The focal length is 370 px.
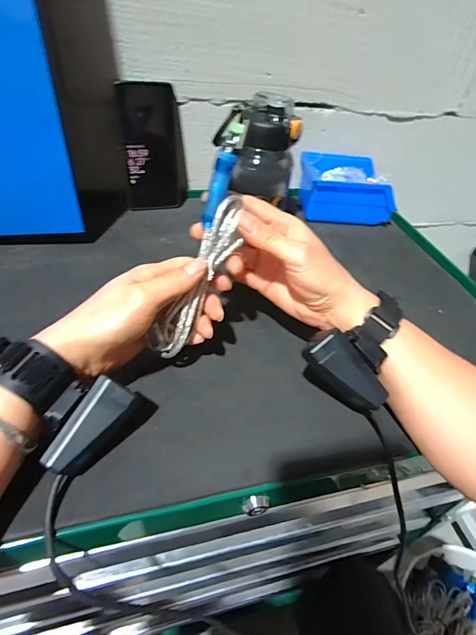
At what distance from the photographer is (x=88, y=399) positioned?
25.6 cm

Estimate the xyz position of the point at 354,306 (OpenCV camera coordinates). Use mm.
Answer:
(98, -9, 310)

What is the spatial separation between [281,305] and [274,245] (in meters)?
0.077

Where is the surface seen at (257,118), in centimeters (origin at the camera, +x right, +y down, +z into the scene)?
(2.4, -24.3, 45.2)

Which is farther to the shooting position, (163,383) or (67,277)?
(67,277)

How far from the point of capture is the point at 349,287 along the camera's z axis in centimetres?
31.0

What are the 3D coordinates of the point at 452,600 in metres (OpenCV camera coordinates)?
(0.412, 0.545, 0.712)

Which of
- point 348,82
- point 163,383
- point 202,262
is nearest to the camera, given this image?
point 202,262

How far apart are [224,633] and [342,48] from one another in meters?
1.204

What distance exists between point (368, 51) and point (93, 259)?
0.482 meters

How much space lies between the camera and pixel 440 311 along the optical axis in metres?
0.453

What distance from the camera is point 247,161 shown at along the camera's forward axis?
48.2 cm

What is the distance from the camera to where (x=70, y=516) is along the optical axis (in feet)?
0.831

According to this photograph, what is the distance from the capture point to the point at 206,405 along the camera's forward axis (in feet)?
1.103

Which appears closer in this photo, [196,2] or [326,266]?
[326,266]

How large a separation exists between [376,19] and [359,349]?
488 millimetres

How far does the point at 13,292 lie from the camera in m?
0.401

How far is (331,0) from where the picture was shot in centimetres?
48.0

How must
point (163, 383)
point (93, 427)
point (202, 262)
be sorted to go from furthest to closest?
point (163, 383)
point (202, 262)
point (93, 427)

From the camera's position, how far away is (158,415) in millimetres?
314

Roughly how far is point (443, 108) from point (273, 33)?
0.318m

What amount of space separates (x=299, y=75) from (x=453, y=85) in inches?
10.42

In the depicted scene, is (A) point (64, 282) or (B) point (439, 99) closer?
(A) point (64, 282)
